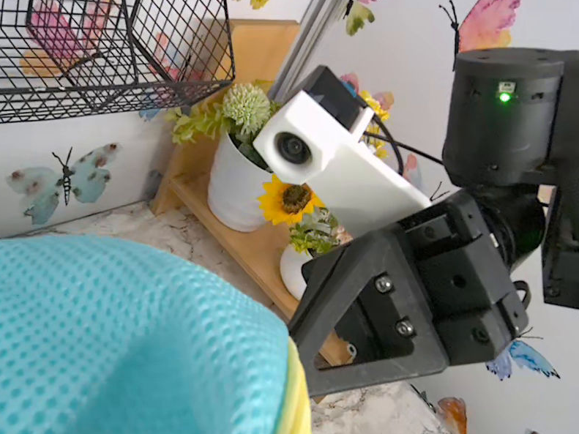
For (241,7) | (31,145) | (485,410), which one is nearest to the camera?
(31,145)

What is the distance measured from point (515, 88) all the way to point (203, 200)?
51.3 cm

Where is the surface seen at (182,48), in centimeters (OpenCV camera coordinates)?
(-13.4, -19.4, 61.4)

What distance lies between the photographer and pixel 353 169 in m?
0.238

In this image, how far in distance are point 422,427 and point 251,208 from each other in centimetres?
39.9

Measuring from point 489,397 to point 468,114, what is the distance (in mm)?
642

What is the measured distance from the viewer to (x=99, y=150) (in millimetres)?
634

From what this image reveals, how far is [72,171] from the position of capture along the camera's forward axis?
2.042ft

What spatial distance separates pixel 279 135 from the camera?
0.235 m

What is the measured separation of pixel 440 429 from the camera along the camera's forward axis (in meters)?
0.751

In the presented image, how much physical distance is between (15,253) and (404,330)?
161 millimetres

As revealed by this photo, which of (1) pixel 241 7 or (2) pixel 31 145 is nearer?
(2) pixel 31 145

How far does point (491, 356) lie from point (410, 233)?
58mm

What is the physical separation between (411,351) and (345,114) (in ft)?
0.345

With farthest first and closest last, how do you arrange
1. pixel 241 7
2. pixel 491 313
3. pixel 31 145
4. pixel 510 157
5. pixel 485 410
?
pixel 485 410
pixel 241 7
pixel 31 145
pixel 510 157
pixel 491 313

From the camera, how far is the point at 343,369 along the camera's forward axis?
0.668 feet

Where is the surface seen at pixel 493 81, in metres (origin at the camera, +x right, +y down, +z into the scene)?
(0.095, -0.059, 0.244)

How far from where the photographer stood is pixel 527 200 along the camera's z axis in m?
0.270

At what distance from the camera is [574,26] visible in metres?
0.620

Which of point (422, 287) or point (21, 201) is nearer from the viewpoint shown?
point (422, 287)

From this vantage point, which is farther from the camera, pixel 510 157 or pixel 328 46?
pixel 328 46

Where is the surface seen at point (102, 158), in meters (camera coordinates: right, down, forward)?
(-0.251, -0.072, 0.647)

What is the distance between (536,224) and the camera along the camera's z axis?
0.274m
